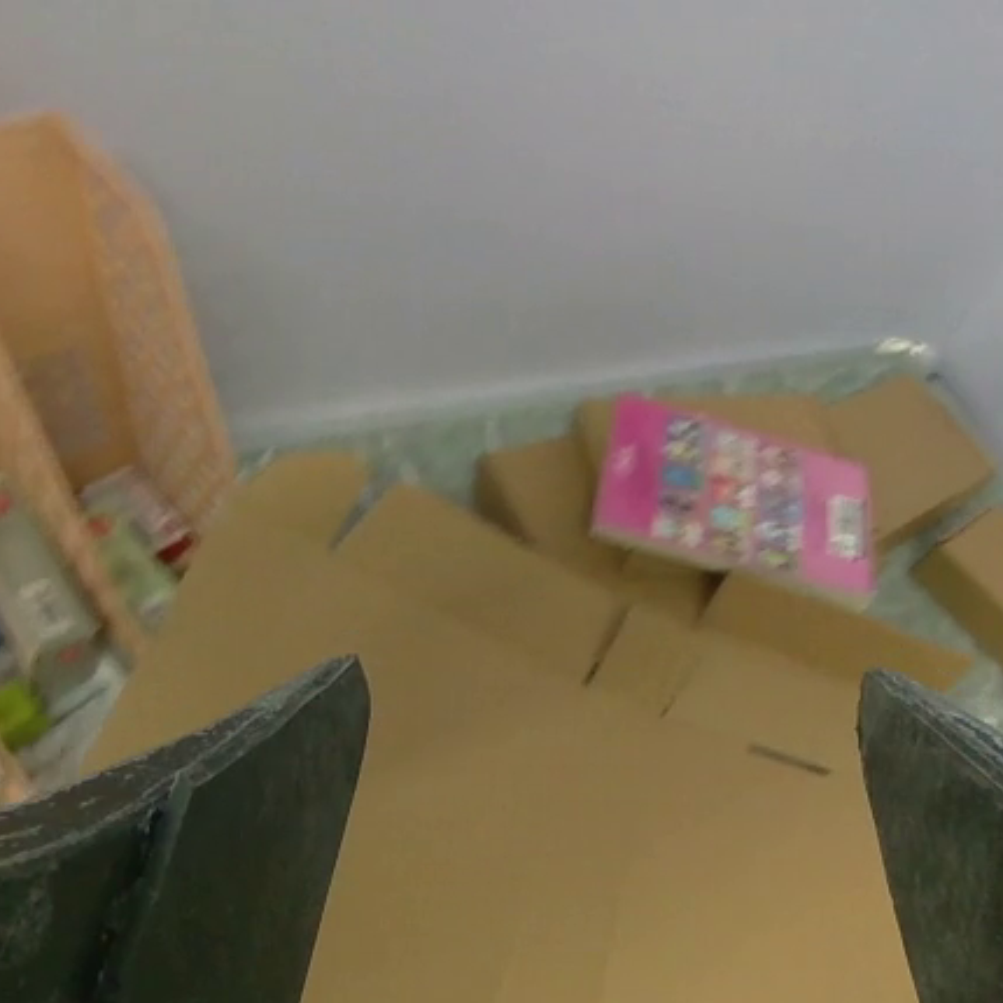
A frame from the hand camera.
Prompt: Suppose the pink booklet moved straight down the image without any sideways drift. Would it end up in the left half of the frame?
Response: No.

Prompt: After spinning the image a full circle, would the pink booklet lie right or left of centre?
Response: Right.

